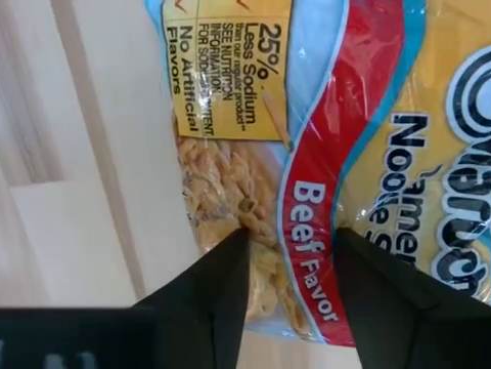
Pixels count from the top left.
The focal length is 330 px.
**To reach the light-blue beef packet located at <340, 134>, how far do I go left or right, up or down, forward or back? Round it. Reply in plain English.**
Expressed in the hand's own frame, the displacement to the light-blue beef packet located at <340, 134> is 1 cm right, 4 cm up and 1 cm back.

